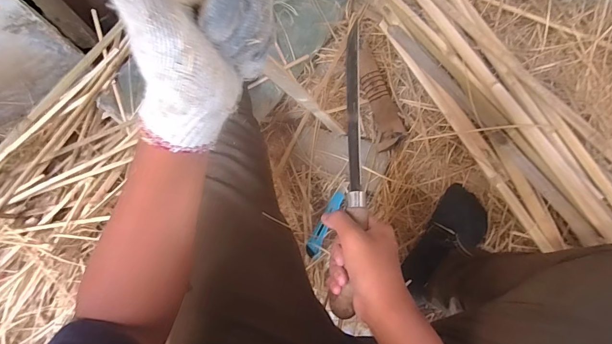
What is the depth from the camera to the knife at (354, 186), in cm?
43.8
